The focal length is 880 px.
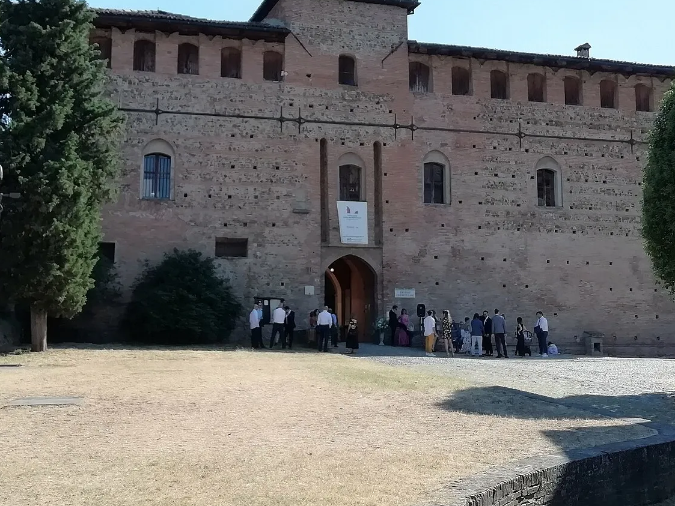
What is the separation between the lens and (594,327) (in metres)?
32.3

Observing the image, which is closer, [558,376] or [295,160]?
[558,376]

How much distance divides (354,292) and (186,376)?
58.7 ft

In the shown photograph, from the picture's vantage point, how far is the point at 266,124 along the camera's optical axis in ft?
98.6

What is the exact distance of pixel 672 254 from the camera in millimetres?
17422

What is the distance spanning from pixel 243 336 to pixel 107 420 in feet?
60.4

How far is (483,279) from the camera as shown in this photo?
31.5m

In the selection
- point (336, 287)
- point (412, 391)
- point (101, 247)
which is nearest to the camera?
point (412, 391)

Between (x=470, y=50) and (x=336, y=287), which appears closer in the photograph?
(x=470, y=50)

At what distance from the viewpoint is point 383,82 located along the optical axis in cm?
3121

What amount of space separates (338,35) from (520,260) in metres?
10.4

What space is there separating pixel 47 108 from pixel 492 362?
13.2 m

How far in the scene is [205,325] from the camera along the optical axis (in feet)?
86.4

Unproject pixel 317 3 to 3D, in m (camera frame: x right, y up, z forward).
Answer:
(-0.70, 8.85, 30.73)

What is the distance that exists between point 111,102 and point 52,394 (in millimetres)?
12538

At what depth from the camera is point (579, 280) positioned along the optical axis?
32.5 m

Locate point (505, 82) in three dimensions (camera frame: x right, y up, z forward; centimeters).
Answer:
(636, 648, 3303)

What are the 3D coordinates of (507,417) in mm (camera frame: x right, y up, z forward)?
(2227, -2151, 11743)

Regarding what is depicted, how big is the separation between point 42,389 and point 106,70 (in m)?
14.9

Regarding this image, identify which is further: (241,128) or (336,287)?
(336,287)

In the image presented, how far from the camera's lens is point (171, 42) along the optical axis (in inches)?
1153

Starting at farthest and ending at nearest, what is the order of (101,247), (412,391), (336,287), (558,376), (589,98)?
(336,287) > (589,98) > (101,247) > (558,376) > (412,391)

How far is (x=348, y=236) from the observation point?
3042 cm
